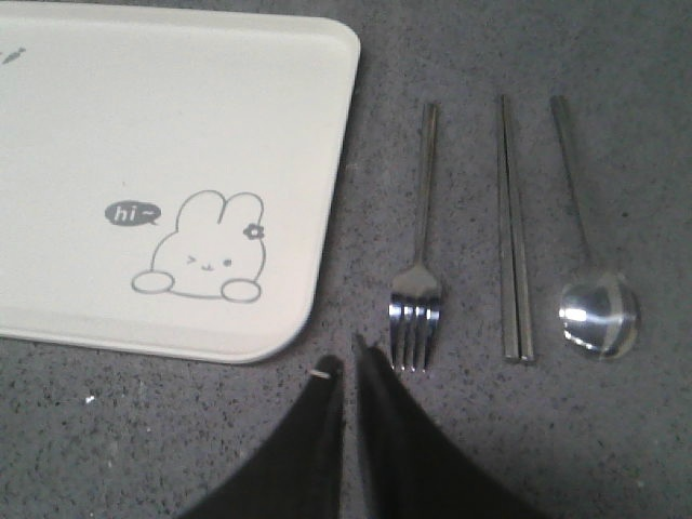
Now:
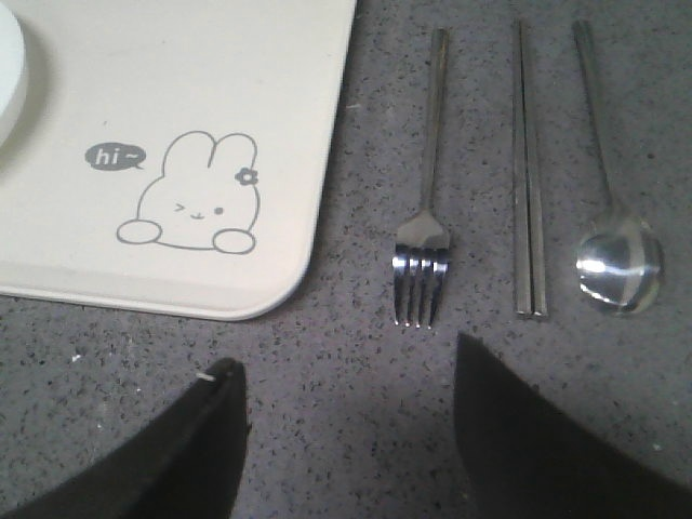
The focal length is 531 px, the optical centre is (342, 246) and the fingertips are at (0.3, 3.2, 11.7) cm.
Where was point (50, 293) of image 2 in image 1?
[68, 338]
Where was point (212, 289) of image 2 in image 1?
[220, 334]
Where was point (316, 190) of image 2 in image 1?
[318, 245]
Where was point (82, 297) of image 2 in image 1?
[98, 342]
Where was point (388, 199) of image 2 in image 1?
[385, 252]
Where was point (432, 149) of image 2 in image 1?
[424, 208]
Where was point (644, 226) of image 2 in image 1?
[621, 278]
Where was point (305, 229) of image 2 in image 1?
[307, 280]
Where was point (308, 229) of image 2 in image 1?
[310, 280]
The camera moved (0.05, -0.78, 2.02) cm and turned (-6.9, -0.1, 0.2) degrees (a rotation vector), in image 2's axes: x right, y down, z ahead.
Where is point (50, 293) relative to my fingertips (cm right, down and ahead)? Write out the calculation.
Match in image 1: (68, 338)
Lens distortion: small
With the camera's turn undone = (68, 338) rotated by (6.9, 0.1, -0.2) degrees = (73, 274)
Disparity in x = 73 - 50 = 23 px
Pixels from centre = 73 - 342 = -269 px
Depth = (focal length * move right - pixels from centre * move ahead) / disparity = (531 * 0.05 - (-269) * 2.02) / 23 = (26.55 - (-543.38)) / 23 = 569.93 / 23 = 24.8 cm
Right of the camera = (x - centre x) * depth / focal length = (50 - 342) * 24.8 / 531 = -13.6 cm
Down from the camera = (y - centre y) * depth / focal length = (293 - 246) * 24.8 / 531 = 2.2 cm
Offset = (right, down, depth) - fingertips = (-13.6, 2.2, 24.8) - (0.3, 3.2, 11.7) = (-13.9, -1.0, 13.1) cm
Would the fingertips close on that exact spot? no
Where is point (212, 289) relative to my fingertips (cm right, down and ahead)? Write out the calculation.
Match in image 1: (220, 334)
Lens distortion: small
With the camera's turn undone = (220, 334) rotated by (6.9, 0.1, -0.2) degrees = (223, 270)
Disparity in y = 270 - 289 = -19 px
Pixels from centre = 270 - 246 = 24 px
Depth = (focal length * move down - pixels from centre * move ahead) / disparity = (531 * (-0.78) - 24 * 2.02) / (-19) = (-414.18 - 48.48) / (-19) = -462.66 / (-19) = 24.4 cm
Right of the camera = (x - centre x) * depth / focal length = (212 - 342) * 24.4 / 531 = -6.0 cm
Down from the camera = (y - centre y) * depth / focal length = (289 - 246) * 24.4 / 531 = 2.0 cm
Offset = (right, down, depth) - fingertips = (-6.0, 2.0, 24.4) - (0.3, 3.2, 11.7) = (-6.3, -1.2, 12.7) cm
Would the fingertips close on that exact spot? no
